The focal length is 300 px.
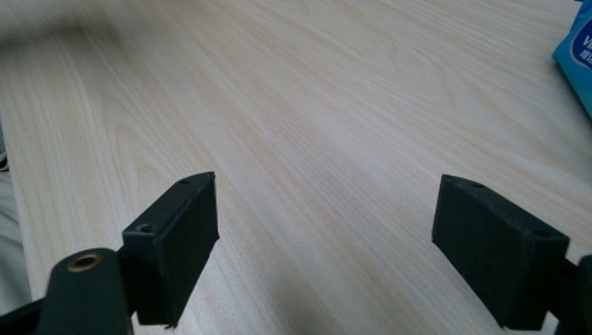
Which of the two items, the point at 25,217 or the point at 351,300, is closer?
the point at 351,300

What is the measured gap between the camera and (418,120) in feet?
0.566

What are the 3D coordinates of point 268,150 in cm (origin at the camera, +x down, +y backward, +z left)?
(-1.0, -17.3, 1.5)

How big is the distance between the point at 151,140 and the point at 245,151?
0.062 meters

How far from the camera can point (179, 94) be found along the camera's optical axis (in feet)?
0.688

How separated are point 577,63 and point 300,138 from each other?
150 millimetres

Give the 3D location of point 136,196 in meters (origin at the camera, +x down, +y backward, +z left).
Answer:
(0.016, -0.165, 0.087)

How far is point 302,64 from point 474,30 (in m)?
0.123

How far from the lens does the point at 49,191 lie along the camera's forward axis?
17.4cm

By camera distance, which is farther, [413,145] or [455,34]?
[455,34]

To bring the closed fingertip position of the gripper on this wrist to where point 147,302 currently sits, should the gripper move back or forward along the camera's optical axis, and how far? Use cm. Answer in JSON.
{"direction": "back", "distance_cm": 4.6}

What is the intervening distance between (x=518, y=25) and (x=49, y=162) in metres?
0.322

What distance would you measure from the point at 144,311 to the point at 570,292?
89mm

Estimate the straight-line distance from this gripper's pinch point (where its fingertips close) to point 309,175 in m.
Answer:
0.048

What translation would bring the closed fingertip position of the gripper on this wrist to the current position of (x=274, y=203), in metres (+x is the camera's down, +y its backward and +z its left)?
(0.011, -0.041, 0.020)

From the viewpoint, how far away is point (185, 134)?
187mm

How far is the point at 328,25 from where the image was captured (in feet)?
0.770

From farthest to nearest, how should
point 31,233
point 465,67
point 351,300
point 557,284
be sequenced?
point 465,67
point 31,233
point 351,300
point 557,284

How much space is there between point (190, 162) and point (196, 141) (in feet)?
0.051

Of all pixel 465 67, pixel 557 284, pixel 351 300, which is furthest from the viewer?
pixel 465 67

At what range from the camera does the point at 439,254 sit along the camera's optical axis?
130 millimetres

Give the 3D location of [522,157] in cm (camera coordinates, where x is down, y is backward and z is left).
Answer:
(-0.5, -15.1, -11.4)

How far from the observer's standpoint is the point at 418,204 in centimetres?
14.4

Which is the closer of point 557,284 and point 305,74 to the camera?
point 557,284

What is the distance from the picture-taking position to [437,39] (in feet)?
0.689

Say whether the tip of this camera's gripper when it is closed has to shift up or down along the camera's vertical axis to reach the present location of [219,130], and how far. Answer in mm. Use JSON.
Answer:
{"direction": "up", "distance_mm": 29}

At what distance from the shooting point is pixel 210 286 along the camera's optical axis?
13.3cm
